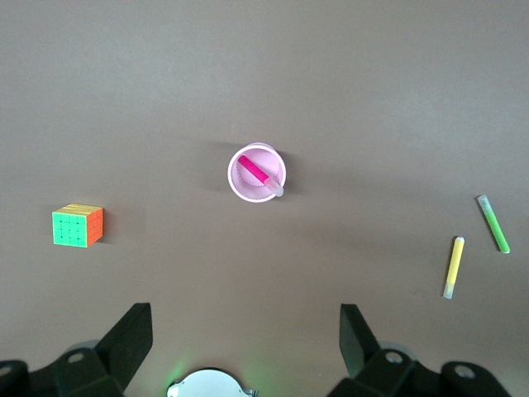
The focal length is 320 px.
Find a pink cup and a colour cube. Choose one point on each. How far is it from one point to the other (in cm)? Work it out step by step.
Pink cup: at (246, 186), depth ≈ 57.2 cm
Colour cube: at (78, 222), depth ≈ 55.4 cm
Difference in the image plane ≈ 30.0 cm
Depth difference = 57.2 - 55.4 = 1.8 cm
Straight-line distance = √(difference in the image plane² + depth difference²) = √(30.0² + 1.8²) = 30.1 cm
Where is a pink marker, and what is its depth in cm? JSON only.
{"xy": [245, 161], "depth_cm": 55.1}
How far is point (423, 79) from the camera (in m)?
0.554
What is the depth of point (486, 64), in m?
0.548
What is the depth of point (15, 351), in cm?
68.4
